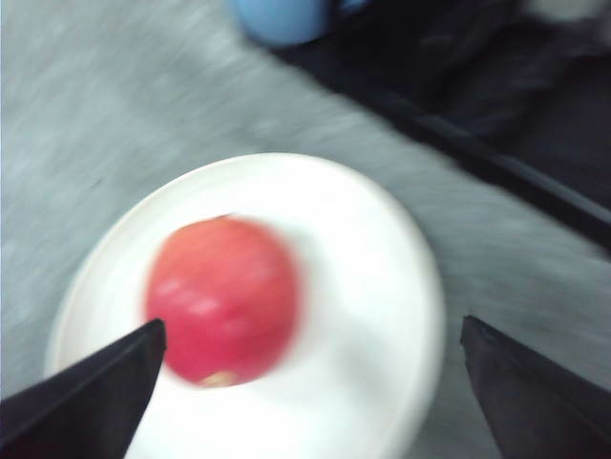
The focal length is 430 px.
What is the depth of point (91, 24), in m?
0.39
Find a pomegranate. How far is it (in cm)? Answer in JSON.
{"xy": [223, 289], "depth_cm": 18.6}
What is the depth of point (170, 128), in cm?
32.0
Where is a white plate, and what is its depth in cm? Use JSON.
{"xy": [348, 394], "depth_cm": 21.0}
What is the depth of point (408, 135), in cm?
27.3
